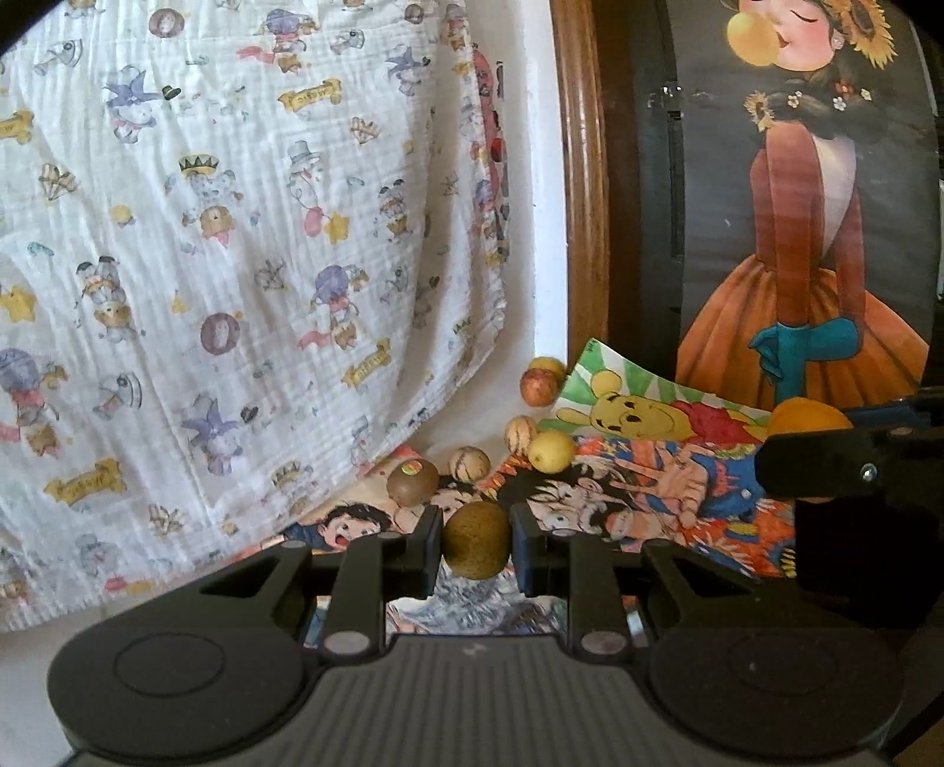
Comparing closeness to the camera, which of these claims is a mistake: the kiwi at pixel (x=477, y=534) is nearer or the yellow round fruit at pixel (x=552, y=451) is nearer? the yellow round fruit is nearer
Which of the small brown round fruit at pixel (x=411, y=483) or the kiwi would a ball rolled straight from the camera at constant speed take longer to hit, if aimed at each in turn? the small brown round fruit
